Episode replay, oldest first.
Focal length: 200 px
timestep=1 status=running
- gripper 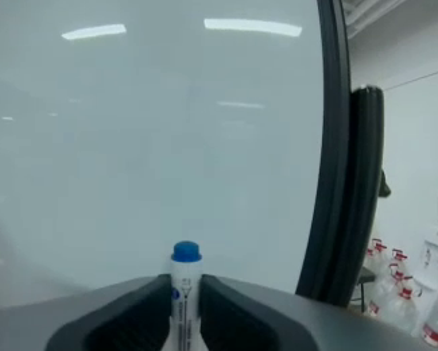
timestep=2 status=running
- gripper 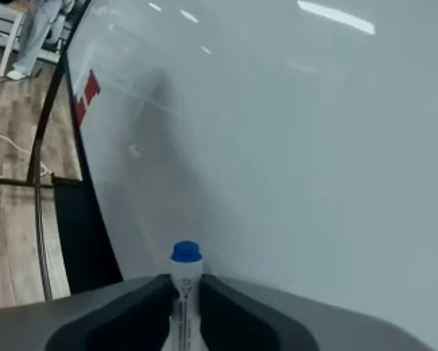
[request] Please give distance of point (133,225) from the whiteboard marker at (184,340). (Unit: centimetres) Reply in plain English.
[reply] Looks like 10.9 centimeters.
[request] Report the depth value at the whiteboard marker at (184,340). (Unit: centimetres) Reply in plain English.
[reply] That's 9.9 centimeters.
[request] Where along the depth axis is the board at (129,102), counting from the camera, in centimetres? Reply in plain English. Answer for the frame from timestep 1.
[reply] It's 12.1 centimeters away.
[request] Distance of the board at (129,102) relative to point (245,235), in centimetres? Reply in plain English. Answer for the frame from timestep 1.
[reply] That's roughly 11.6 centimeters.
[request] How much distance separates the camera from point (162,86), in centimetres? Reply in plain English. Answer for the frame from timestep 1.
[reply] 12.2 centimeters.
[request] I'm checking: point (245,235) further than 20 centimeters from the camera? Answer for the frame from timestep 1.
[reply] Nope.
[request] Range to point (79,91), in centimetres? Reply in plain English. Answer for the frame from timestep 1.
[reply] 11.8 centimeters or so.
